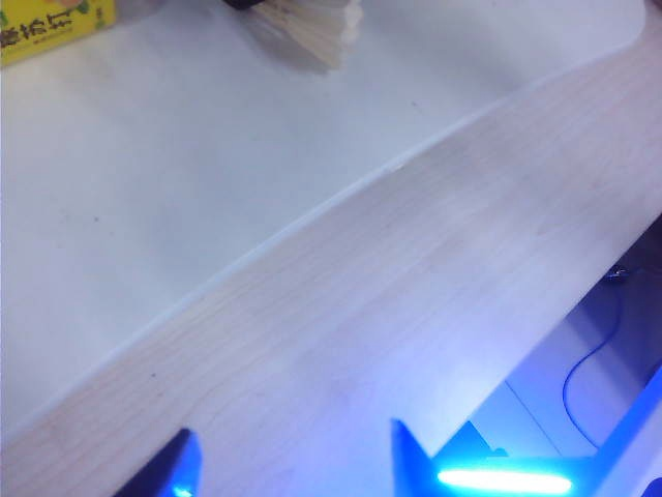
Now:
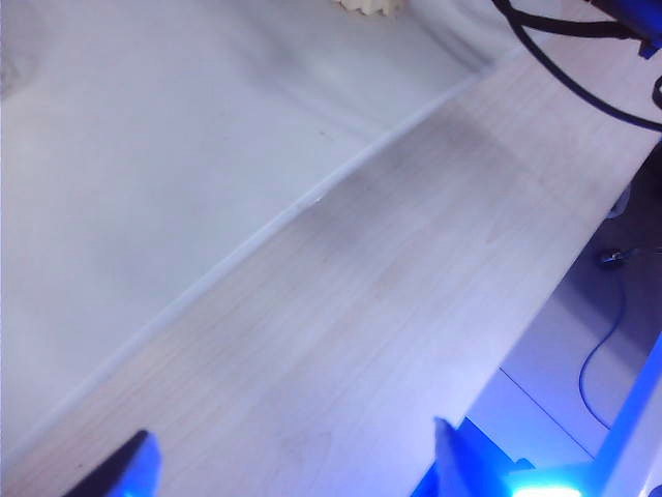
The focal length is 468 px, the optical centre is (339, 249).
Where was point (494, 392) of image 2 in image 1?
hidden
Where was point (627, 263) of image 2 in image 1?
[628, 281]
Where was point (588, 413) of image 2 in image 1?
[566, 417]
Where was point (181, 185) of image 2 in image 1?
[285, 131]
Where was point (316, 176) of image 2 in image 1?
[405, 143]
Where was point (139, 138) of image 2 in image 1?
[251, 79]
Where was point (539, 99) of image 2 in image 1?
[604, 106]
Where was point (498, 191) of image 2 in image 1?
[554, 187]
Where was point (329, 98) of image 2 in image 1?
[424, 71]
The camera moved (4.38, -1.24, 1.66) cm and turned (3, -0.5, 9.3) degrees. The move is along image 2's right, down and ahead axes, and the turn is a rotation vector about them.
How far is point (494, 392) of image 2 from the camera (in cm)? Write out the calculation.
Same point in image 1: hidden, so can't triangulate
Depth ≈ 110.1 cm
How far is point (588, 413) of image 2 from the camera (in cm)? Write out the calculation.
Same point in image 1: (566, 417)
Lens distortion: small
Without the rotation = (566, 417) rotated by (-3, 0.5, -9.3) degrees = (602, 405)
Parallax in x = 602 − 588 = 14 px
Pixels from centre = 602 − 339 = 263 px
Depth = (focal length × move right − pixels from centre × move ahead) / parallax = (468 × 4.38 − 263 × 1.66) / 14 = (2049.84 − 436.58) / 14 = 1613.26 / 14 = 115.2 cm
